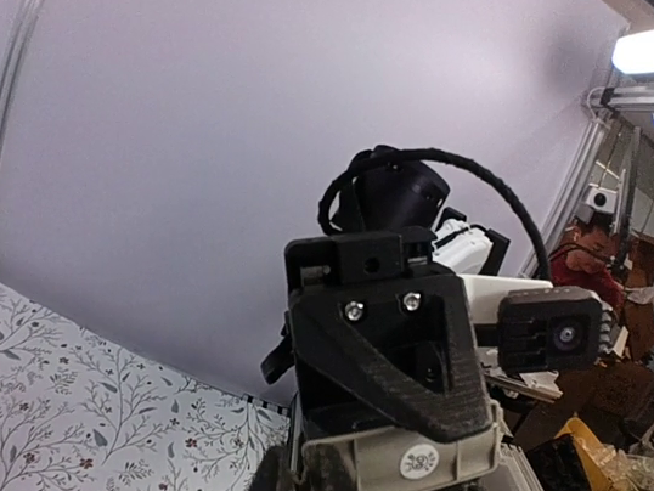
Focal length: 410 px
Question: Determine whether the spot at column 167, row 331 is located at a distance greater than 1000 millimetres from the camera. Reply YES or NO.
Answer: NO

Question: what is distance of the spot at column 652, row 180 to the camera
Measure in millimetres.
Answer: The spot at column 652, row 180 sits about 3259 millimetres away.

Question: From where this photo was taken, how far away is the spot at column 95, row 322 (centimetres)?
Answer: About 71.3 centimetres.

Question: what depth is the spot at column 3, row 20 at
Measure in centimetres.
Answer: The camera is 49.9 centimetres from the spot at column 3, row 20.

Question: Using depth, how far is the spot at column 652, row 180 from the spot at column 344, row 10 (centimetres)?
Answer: Close to 420.9 centimetres.

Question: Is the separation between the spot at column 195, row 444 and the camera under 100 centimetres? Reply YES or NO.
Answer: YES

